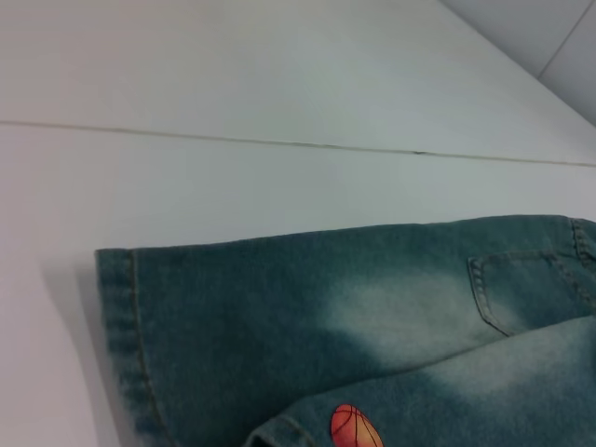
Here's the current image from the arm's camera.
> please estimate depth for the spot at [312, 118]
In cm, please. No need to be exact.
About 50 cm.
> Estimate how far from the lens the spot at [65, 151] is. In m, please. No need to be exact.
The spot at [65, 151] sits about 0.33 m away.
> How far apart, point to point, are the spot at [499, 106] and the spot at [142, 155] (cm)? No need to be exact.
Estimated: 55 cm.
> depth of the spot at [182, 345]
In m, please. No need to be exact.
It's 0.26 m away.
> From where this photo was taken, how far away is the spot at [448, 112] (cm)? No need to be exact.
The spot at [448, 112] sits about 66 cm away.
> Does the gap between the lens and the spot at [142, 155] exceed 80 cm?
No
